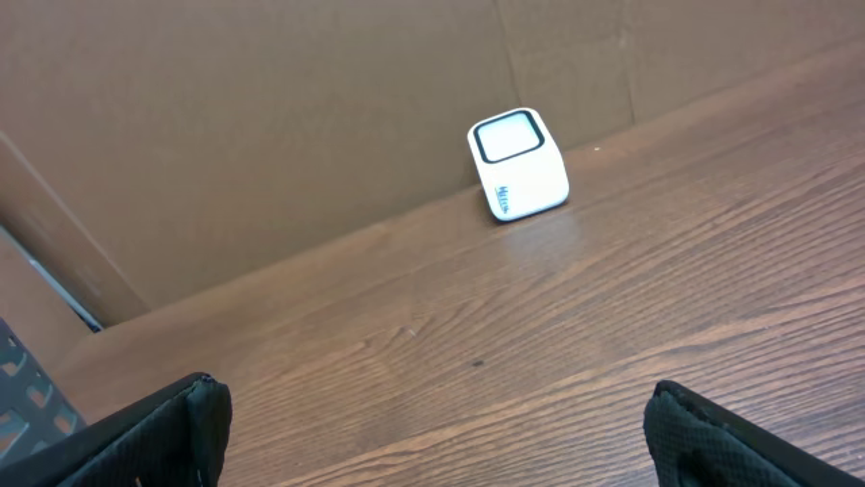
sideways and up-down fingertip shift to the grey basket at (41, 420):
left 20 centimeters / down 11 centimeters
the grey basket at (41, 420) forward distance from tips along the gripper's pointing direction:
9 centimeters
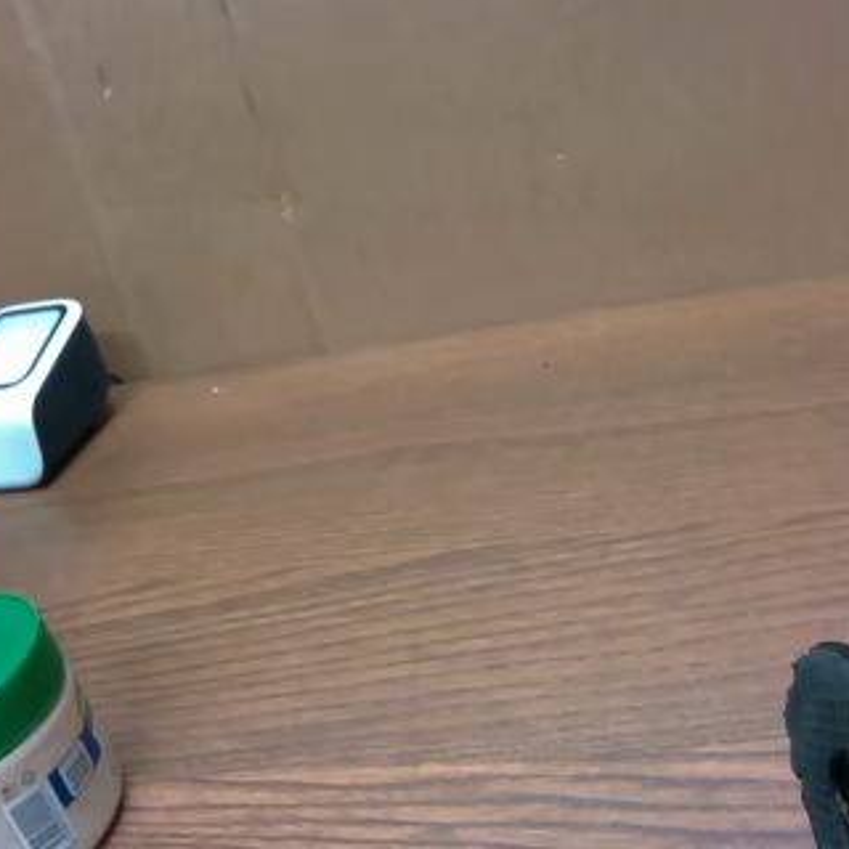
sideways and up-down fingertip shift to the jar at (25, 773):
left 12 centimeters / down 16 centimeters
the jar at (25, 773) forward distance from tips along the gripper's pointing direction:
12 centimeters
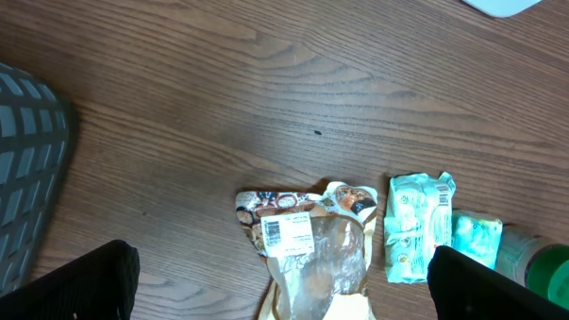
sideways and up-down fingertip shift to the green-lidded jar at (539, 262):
right 26 centimeters / down 16 centimeters
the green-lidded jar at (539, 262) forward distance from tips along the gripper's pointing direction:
15 centimeters
